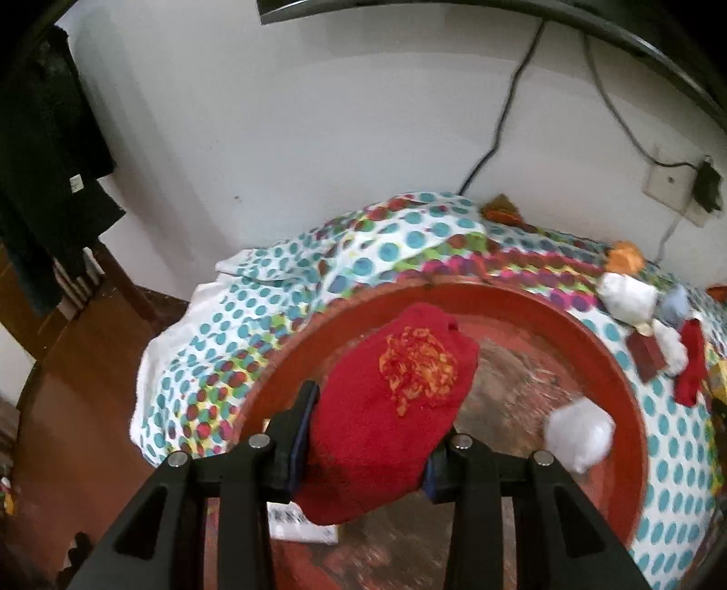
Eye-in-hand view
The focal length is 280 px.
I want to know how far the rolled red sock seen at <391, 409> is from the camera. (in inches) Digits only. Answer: 3.2
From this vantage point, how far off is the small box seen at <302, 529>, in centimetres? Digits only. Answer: 13.2
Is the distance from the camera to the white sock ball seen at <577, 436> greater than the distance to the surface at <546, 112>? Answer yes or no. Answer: no
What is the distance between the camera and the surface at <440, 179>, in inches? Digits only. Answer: 14.3
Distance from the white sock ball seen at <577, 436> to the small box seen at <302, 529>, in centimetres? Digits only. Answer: 18.9
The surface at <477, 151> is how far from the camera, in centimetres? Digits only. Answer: 30.8
